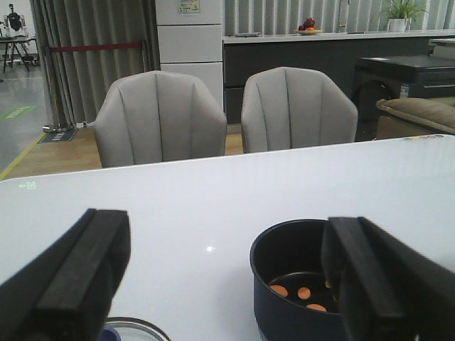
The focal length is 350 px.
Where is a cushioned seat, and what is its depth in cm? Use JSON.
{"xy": [158, 116], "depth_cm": 127.6}
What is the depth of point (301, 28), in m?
3.060
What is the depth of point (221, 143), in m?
1.245
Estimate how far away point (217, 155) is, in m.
1.257
